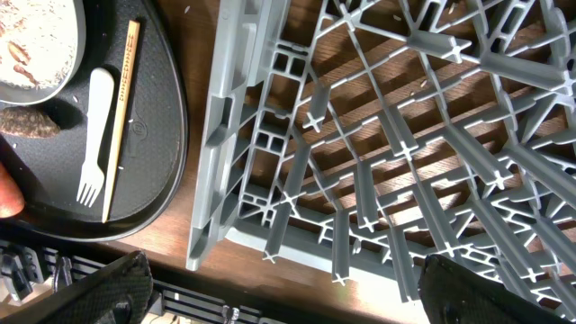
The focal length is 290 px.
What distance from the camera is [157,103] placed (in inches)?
10.88

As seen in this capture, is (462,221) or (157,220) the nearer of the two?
(462,221)

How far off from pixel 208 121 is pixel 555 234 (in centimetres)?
28.1

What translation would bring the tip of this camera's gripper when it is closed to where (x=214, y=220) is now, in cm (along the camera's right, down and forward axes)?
(-5.5, 1.1, 13.2)

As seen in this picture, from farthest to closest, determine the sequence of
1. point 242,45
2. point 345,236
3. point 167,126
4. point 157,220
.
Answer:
point 157,220 > point 167,126 > point 345,236 > point 242,45

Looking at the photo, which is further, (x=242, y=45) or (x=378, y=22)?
(x=378, y=22)

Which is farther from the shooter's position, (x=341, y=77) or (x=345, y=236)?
(x=345, y=236)

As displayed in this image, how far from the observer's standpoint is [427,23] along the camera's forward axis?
202 mm

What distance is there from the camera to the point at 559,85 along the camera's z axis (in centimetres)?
13.5

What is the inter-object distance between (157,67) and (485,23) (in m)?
0.26

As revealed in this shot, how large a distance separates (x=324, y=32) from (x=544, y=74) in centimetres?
13.1

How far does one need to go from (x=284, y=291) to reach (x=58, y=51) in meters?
0.35

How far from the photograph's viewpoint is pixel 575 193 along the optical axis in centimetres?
17.2

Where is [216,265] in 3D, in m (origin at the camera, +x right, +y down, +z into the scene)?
(-0.085, 0.129, 0.361)

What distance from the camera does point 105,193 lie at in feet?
1.09

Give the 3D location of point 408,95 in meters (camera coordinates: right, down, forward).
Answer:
(0.099, -0.053, 0.236)

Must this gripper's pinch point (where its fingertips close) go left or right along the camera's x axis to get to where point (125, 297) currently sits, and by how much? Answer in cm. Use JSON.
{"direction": "left", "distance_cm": 4.5}

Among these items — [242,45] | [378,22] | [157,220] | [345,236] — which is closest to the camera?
[242,45]

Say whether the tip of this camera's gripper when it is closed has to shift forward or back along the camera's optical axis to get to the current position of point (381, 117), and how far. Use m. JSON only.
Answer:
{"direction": "forward", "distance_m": 0.124}

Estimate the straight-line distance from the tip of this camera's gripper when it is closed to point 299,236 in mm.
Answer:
211

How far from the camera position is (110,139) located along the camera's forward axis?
300 mm

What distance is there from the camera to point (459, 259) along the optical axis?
0.860 ft

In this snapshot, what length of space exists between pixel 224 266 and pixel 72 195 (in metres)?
0.20

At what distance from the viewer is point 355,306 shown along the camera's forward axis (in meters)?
0.35

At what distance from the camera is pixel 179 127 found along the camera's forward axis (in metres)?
0.28

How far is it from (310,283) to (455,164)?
0.21 meters

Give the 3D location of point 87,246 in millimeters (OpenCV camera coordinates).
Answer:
(-262, 112, 383)
